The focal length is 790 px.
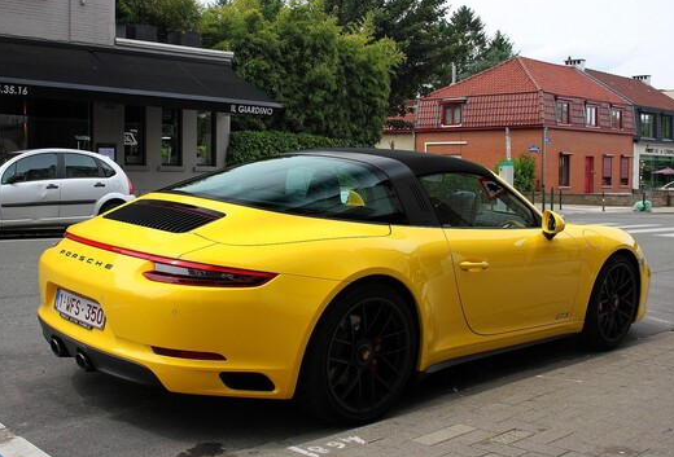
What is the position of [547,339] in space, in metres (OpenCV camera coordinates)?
(1.46, 0.77, 5.50)

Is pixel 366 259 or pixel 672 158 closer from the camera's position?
pixel 366 259

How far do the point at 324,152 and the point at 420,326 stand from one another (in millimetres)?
1325

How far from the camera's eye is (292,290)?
12.6 ft

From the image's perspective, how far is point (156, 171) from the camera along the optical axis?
21.1 metres

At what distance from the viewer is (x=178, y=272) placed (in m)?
3.74

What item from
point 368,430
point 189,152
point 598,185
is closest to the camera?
point 368,430

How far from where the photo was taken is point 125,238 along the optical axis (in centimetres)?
412

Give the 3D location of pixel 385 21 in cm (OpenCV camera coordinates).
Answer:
(250, -1067, 4021)

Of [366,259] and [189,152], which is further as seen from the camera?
[189,152]

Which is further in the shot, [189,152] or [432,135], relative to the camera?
[432,135]

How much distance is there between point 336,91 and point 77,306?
21.6 metres

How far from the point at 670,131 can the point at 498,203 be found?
191 ft

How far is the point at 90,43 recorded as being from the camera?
19513 millimetres

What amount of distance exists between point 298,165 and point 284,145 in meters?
18.4

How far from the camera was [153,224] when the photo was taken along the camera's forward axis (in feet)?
13.9

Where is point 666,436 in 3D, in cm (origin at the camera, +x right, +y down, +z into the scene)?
(167, 106, 405)

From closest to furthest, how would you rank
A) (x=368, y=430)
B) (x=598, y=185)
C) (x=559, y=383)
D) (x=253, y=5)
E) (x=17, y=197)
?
(x=368, y=430)
(x=559, y=383)
(x=17, y=197)
(x=253, y=5)
(x=598, y=185)

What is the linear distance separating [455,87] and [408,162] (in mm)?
45471

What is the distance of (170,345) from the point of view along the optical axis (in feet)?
12.2

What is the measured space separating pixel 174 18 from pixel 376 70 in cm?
678

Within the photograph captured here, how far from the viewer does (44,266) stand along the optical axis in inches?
181

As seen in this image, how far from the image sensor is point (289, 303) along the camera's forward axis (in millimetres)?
3829
